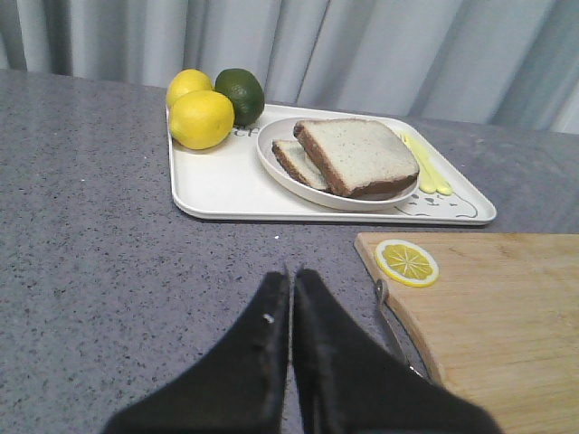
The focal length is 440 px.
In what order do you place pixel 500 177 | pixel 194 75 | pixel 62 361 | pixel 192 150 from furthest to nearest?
pixel 500 177
pixel 194 75
pixel 192 150
pixel 62 361

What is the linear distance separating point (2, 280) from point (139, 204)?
0.13m

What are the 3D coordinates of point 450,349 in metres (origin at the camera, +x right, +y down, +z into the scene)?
(0.116, 0.111, 0.325)

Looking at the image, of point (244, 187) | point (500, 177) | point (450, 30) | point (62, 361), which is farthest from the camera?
point (450, 30)

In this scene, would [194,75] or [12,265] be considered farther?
[194,75]

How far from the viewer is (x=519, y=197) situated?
61.1 centimetres

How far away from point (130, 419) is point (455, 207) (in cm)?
52.9

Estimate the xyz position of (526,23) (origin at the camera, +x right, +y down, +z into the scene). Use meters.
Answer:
(0.406, -0.298, 0.770)

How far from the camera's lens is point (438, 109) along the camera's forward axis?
0.85 meters

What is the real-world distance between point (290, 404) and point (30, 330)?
0.17 m

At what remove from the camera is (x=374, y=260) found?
0.40 meters

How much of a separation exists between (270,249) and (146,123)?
0.26m

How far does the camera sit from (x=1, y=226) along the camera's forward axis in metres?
0.36

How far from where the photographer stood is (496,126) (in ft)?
2.80

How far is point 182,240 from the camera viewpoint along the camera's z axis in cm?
38.8

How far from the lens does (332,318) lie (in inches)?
3.59

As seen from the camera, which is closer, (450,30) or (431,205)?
(431,205)

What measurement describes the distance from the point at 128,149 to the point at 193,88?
0.11 m

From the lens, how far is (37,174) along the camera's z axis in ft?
1.39

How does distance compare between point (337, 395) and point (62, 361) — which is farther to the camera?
point (62, 361)

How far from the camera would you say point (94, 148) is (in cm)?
48.0

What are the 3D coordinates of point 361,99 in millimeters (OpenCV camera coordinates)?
(128, -174, 799)

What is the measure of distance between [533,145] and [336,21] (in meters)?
0.43
